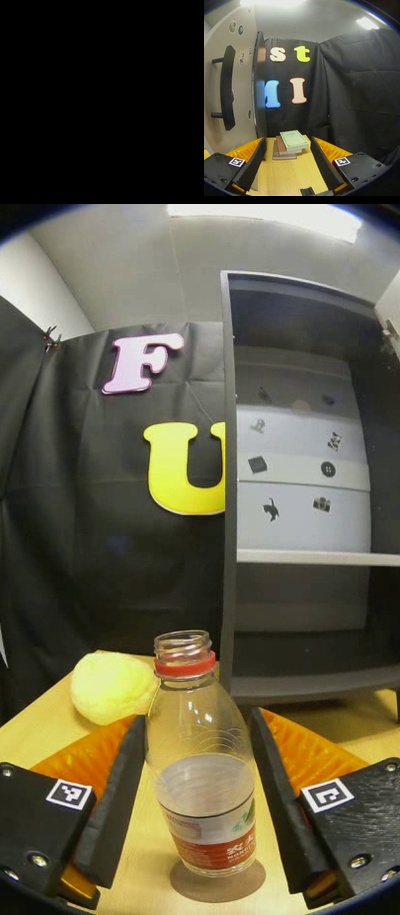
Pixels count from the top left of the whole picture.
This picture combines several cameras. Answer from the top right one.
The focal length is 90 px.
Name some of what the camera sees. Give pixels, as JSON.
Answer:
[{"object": "table", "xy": [287, 173]}]

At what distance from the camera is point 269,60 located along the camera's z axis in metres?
0.797

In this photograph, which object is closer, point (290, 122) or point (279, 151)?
point (279, 151)

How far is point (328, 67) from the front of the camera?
2.951 feet

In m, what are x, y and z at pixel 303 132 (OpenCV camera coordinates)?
(0.024, 0.426, 0.930)

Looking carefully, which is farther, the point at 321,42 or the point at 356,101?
the point at 321,42

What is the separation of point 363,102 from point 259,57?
0.800 meters

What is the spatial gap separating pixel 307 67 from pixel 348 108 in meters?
0.617

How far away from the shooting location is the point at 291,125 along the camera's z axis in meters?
0.877

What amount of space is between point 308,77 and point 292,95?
27.3 centimetres

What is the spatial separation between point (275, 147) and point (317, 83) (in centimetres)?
78.6

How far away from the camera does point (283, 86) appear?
0.843m

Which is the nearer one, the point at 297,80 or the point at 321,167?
the point at 321,167

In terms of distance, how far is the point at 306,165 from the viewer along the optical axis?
42.0cm

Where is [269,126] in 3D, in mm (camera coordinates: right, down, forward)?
(-307, 314, 787)

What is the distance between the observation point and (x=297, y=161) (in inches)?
18.10

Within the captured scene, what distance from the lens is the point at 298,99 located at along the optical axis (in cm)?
89.4

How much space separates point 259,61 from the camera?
1.221 feet
